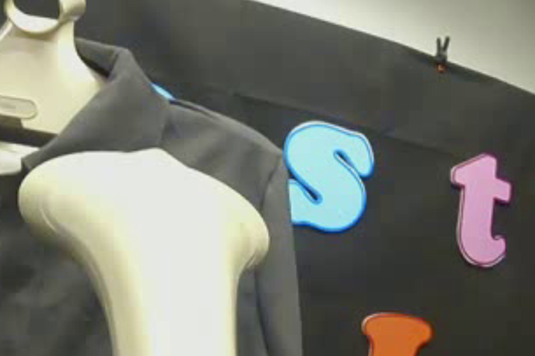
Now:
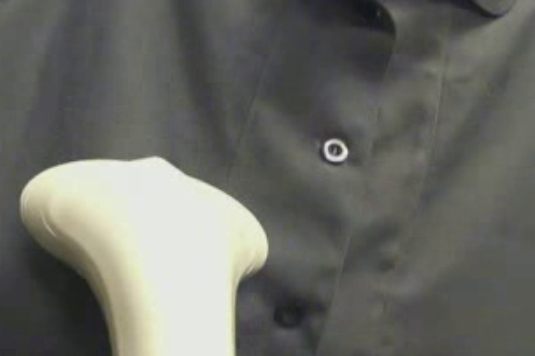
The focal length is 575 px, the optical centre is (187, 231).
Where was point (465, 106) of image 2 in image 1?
[58, 331]
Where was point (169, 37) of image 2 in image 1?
out of view
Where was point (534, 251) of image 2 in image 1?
out of view
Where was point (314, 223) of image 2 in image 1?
out of view
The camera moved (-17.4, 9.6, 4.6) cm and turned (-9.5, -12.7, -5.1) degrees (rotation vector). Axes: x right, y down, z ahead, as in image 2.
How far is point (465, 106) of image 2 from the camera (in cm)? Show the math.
Same point in image 1: (58, 331)
Lens distortion: too large to triangulate
Depth by eye ≈ 31.4 cm
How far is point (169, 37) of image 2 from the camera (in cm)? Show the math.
Same point in image 1: out of view, so can't triangulate
Depth by eye ≈ 31.5 cm
